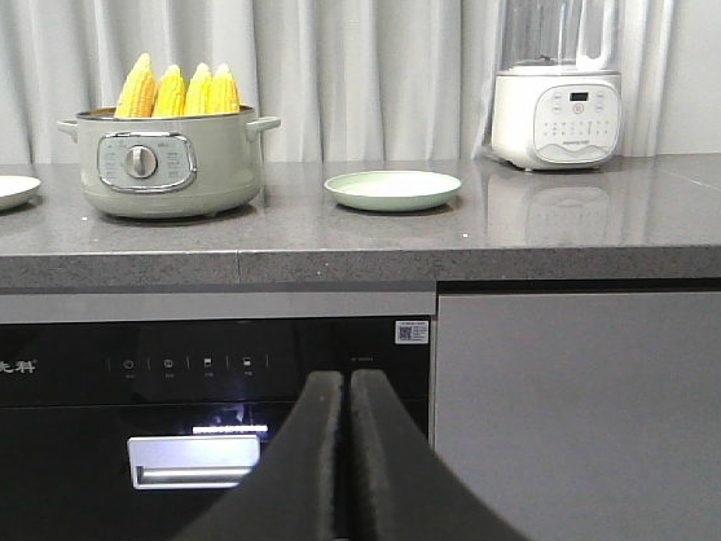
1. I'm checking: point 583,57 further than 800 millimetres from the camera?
yes
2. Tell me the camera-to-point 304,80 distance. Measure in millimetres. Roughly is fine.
1265 millimetres
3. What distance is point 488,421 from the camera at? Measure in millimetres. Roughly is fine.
808 millimetres
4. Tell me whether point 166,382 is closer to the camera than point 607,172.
yes
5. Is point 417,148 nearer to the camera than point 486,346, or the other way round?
point 486,346
